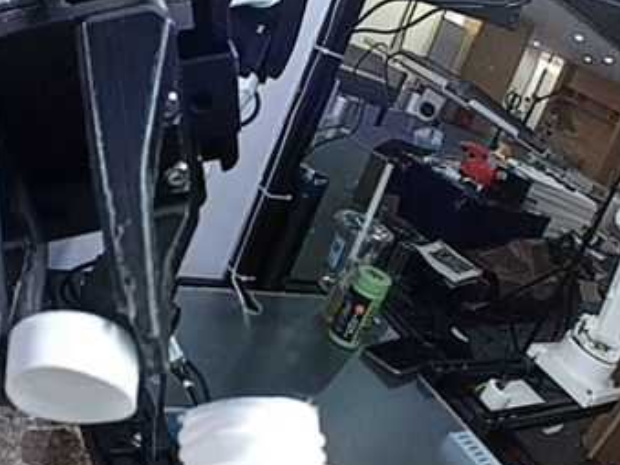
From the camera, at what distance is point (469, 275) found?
10.800 ft

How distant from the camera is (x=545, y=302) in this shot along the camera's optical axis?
3611mm

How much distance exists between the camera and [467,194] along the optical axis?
3589 millimetres

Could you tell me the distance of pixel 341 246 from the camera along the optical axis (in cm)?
99.8

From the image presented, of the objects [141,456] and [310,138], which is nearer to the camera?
[141,456]

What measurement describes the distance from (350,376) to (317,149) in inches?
12.06

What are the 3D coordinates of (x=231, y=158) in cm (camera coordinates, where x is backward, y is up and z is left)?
(-18.9, 2.3, 2.4)

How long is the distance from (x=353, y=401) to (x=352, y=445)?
88mm

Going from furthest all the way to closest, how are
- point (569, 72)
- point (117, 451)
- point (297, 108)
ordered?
point (569, 72) > point (297, 108) > point (117, 451)

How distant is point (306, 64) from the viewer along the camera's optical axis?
792 millimetres

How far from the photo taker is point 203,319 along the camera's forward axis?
2.579 ft

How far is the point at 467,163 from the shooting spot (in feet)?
13.085

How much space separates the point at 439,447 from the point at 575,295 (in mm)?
3451

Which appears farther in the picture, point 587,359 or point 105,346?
point 587,359

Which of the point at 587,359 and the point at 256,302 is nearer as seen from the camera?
the point at 256,302

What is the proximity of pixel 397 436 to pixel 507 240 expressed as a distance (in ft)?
10.821

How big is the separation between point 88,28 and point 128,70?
1.6 cm

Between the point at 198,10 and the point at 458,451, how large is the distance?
0.697 metres

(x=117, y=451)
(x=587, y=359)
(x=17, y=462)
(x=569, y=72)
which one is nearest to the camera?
(x=17, y=462)

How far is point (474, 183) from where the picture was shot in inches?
152.89

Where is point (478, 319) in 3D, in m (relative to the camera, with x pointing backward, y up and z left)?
(-3.353, -0.467, -0.928)

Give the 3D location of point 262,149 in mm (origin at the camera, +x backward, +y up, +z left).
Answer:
(-826, 110, 62)

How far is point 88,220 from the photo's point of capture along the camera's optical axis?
0.528ft
